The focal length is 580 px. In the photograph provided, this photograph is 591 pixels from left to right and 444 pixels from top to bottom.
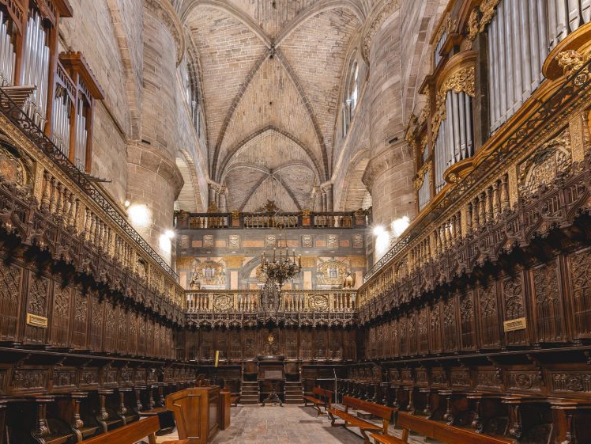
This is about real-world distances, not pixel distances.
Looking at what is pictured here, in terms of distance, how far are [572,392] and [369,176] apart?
52.3ft

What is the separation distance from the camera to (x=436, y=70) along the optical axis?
15053 millimetres

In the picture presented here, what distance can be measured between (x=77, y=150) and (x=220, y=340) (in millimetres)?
10085

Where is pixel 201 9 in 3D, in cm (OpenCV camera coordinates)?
(-474, -1062, 2894)

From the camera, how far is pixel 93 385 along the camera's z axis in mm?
10107

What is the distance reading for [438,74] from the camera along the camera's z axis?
15039mm

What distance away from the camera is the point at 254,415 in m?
14.2

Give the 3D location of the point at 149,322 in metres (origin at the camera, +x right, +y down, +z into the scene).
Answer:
(-4.12, 2.84, 16.25)

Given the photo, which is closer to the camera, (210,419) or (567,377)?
(567,377)

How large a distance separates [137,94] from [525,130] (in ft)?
48.5

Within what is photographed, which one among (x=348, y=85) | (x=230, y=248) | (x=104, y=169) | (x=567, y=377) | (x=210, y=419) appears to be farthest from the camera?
(x=348, y=85)

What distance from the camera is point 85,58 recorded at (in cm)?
1488

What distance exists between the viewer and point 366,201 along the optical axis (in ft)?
105

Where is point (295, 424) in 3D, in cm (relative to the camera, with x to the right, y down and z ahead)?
(1, 406, 1168)

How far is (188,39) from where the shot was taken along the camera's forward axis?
30.1m

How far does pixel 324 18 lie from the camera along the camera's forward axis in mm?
30646

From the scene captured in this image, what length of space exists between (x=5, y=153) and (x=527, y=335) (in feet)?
24.9

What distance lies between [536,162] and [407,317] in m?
7.05

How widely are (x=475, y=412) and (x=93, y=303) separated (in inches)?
286

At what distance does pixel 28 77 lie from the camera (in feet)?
35.0

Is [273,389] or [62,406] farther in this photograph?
[273,389]

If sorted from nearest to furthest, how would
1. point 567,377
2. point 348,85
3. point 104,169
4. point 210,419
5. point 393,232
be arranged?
1. point 567,377
2. point 210,419
3. point 104,169
4. point 393,232
5. point 348,85

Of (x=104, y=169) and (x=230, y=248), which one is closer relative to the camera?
(x=104, y=169)
